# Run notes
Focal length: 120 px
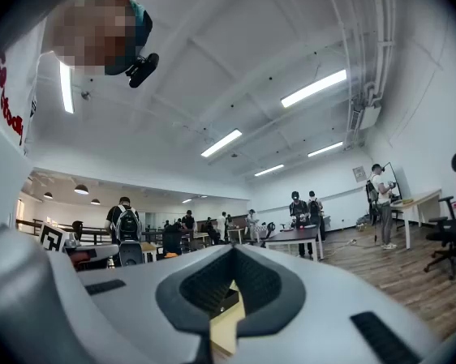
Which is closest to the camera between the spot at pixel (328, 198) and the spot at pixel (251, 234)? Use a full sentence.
The spot at pixel (328, 198) and the spot at pixel (251, 234) differ in depth, and the closer of them is the spot at pixel (328, 198).
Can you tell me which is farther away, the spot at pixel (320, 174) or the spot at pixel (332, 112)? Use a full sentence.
Comparing the spot at pixel (320, 174) with the spot at pixel (332, 112), the object at greater depth is the spot at pixel (320, 174).
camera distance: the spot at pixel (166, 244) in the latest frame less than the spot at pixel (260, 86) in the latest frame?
no
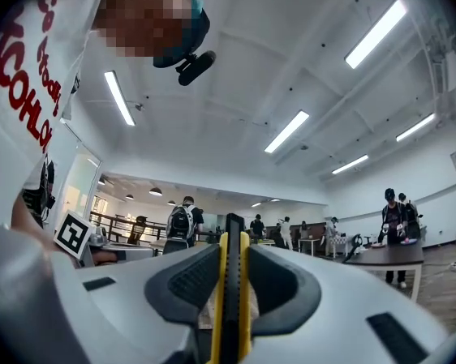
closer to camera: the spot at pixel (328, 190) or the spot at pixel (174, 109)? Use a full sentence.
Weighing the spot at pixel (328, 190) against the spot at pixel (174, 109) for camera distance, the nearer is the spot at pixel (174, 109).
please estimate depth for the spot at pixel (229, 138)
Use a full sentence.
By my estimate, the spot at pixel (229, 138) is 3.43 meters from the camera.
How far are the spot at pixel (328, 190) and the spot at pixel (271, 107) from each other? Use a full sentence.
The distance from the spot at pixel (328, 190) to the spot at pixel (271, 107) is 4.08 meters.
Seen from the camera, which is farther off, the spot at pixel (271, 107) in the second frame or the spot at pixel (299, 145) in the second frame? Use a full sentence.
Of the spot at pixel (271, 107) in the second frame and the spot at pixel (299, 145) in the second frame, the one sitting further away is the spot at pixel (299, 145) in the second frame.
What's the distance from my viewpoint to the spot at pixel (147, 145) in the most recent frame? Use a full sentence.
The camera's distance to the spot at pixel (147, 145) in the most recent frame comes out to 3.15 meters.
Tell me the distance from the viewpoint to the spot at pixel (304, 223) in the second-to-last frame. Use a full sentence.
From the lens, the spot at pixel (304, 223) in the second-to-last frame is about 2.27 meters away.
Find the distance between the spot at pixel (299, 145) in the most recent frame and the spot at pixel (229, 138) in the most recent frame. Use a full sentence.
The distance of the spot at pixel (299, 145) in the most recent frame from the spot at pixel (229, 138) in the most recent frame is about 2.02 meters.
